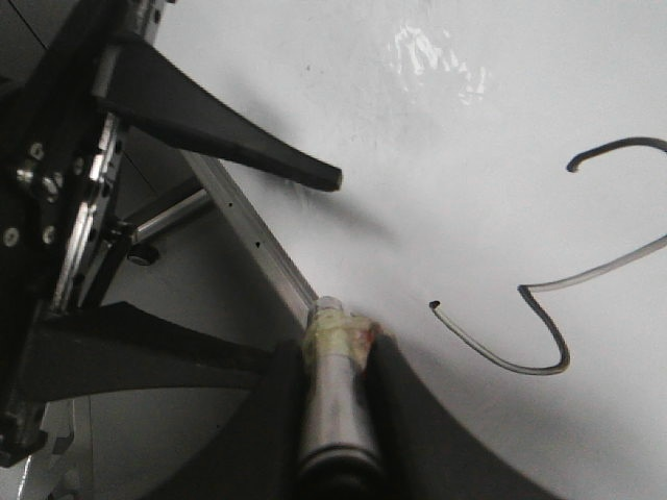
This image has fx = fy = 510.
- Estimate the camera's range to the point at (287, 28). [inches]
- 10.6 in
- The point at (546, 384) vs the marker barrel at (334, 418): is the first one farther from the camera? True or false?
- true
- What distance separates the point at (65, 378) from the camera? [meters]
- 0.143 m
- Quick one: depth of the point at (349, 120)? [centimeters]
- 24.3 cm
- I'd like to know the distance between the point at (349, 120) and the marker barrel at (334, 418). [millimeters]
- 180 mm
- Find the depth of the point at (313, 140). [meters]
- 0.261 m
